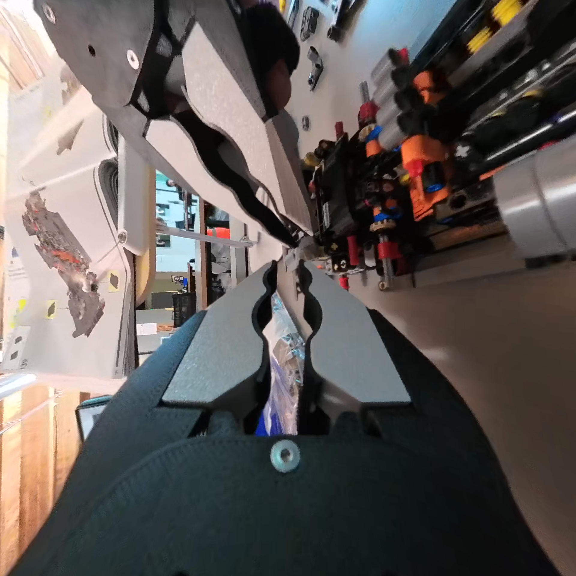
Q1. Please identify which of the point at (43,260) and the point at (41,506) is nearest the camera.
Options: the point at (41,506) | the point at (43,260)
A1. the point at (43,260)

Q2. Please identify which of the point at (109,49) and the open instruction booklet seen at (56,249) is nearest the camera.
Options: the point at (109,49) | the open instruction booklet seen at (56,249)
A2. the point at (109,49)

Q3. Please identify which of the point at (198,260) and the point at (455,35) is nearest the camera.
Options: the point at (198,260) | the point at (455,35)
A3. the point at (455,35)

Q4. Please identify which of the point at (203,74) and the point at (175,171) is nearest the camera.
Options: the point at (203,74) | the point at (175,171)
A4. the point at (203,74)

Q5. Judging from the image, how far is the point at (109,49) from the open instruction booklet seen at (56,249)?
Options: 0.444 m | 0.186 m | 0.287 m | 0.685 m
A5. 0.287 m

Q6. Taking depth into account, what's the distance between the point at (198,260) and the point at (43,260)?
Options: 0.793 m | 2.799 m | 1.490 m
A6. 1.490 m

